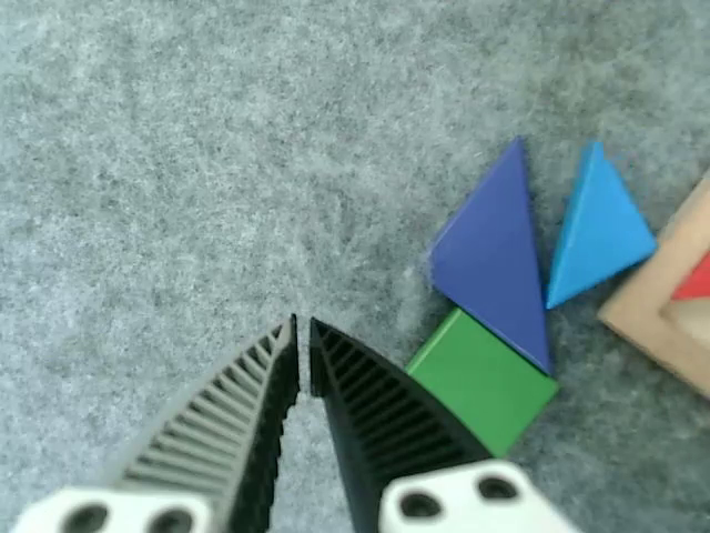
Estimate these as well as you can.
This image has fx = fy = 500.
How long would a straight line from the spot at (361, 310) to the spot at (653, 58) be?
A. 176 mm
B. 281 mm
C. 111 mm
C
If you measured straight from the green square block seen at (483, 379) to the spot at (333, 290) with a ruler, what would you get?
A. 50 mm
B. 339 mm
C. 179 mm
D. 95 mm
A
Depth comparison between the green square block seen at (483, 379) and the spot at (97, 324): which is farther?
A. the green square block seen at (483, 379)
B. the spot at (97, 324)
B
